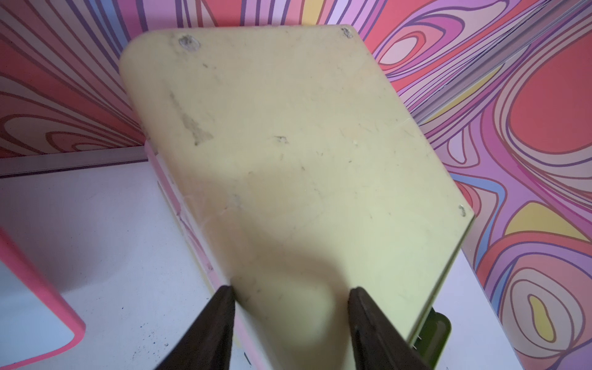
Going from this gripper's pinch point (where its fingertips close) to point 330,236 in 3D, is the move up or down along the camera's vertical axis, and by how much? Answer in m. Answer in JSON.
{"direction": "up", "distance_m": 0.024}

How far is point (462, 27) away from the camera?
358 millimetres

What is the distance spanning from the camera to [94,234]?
239 mm

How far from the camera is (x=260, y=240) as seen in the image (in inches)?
3.59

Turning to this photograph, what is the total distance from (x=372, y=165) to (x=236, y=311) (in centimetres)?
11.3

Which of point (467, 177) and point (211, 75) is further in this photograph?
point (467, 177)

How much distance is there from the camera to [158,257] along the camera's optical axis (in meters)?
0.256

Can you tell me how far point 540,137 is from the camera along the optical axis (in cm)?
41.6

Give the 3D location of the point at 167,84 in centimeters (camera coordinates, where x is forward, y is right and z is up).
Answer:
(9.9, -6.1, 4.3)

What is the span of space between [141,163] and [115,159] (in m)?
0.033

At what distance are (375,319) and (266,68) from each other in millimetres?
133

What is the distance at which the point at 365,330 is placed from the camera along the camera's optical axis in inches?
3.05

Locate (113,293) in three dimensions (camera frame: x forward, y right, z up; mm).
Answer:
(228, -203, -116)

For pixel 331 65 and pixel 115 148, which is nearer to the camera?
pixel 331 65

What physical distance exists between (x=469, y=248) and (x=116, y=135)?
0.787 m

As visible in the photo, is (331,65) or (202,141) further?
(331,65)

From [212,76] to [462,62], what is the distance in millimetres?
562

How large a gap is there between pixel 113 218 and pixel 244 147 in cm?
25.3

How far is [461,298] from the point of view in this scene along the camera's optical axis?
44.4 cm

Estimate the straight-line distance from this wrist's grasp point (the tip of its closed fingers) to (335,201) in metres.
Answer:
0.051

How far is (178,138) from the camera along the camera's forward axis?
0.302 ft

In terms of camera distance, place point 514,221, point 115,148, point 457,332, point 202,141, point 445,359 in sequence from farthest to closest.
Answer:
point 514,221 → point 457,332 → point 445,359 → point 115,148 → point 202,141

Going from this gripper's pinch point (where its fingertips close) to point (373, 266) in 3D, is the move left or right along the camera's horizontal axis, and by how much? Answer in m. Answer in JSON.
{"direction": "right", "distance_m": 0.042}

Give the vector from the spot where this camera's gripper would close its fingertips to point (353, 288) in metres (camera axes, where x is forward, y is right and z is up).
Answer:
(0.008, 0.029, 0.001)

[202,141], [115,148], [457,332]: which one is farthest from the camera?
[457,332]

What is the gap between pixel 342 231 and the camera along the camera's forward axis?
0.112 metres

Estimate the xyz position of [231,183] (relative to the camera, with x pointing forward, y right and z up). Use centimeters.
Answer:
(9.5, -3.0, -0.1)
